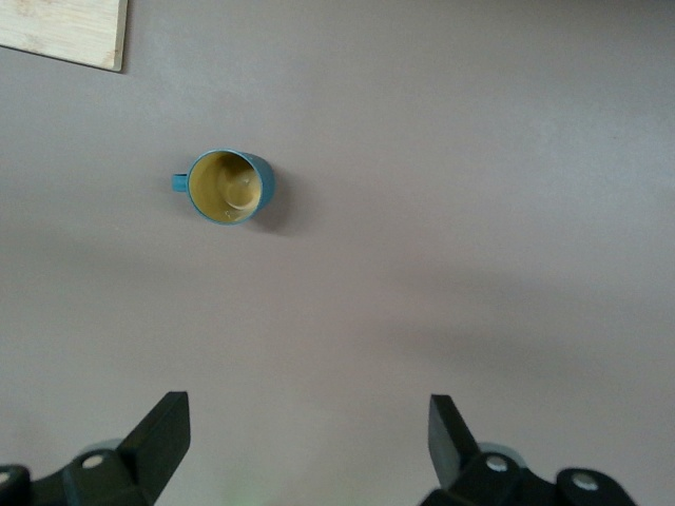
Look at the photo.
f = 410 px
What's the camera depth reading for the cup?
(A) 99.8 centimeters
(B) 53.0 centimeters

(B)

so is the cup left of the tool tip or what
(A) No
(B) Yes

(B)

